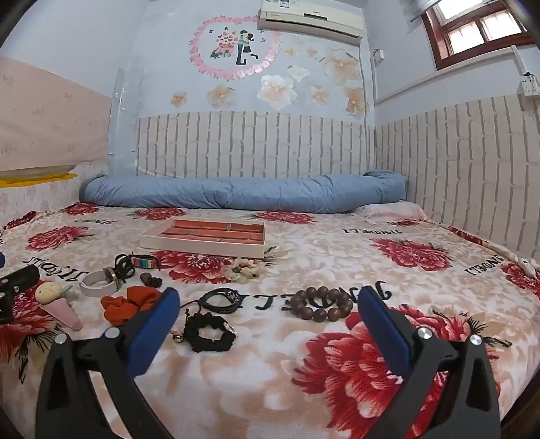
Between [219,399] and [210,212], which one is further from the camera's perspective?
[210,212]

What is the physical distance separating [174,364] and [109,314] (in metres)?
0.108

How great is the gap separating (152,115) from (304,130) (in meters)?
1.156

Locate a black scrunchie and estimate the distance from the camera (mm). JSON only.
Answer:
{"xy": [209, 332], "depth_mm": 233}

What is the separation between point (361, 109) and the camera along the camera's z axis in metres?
1.433

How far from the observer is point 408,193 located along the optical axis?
1.121 metres

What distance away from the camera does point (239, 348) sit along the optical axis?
209mm

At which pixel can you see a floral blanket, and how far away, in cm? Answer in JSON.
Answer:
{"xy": [302, 386], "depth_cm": 15.5}

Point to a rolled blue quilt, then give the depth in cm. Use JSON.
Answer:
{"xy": [242, 194], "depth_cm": 107.4}

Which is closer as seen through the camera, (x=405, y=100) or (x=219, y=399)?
(x=219, y=399)

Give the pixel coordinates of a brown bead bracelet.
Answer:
(319, 304)

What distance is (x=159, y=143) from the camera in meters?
1.367

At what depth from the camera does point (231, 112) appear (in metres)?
1.376

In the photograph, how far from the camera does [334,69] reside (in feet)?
4.421

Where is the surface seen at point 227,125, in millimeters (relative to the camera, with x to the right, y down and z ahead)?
(-295, -661, 1394)

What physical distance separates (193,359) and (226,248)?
32.7cm

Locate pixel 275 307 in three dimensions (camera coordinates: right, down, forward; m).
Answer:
(0.009, 0.135, 0.311)

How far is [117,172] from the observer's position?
135.3 cm

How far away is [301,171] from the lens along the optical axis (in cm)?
150.8

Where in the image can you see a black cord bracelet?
(220, 299)

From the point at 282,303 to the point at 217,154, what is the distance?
1.313 metres

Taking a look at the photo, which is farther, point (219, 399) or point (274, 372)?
point (274, 372)
